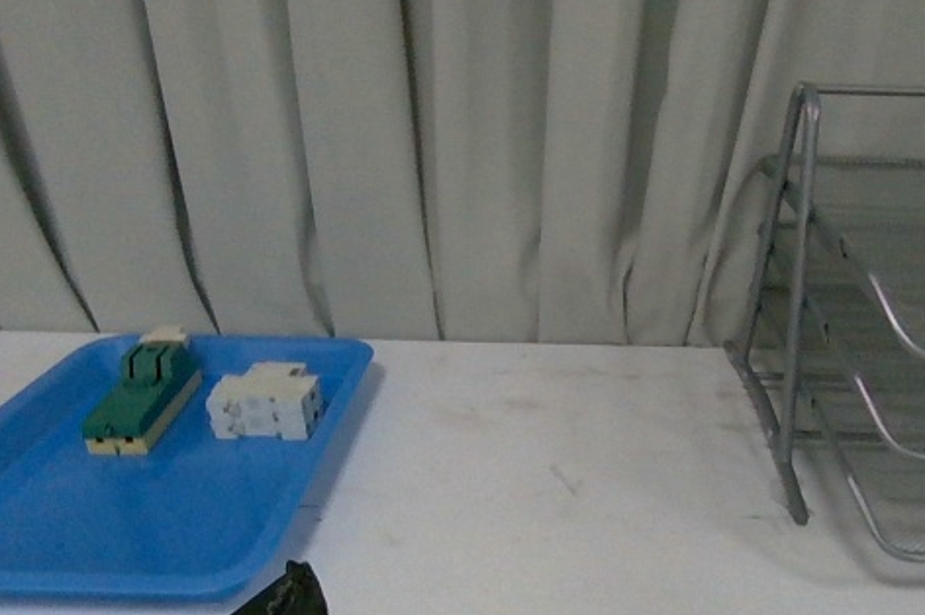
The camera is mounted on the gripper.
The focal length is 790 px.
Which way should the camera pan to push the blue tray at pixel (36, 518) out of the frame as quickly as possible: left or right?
Right.
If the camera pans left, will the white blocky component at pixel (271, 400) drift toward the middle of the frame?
Yes.
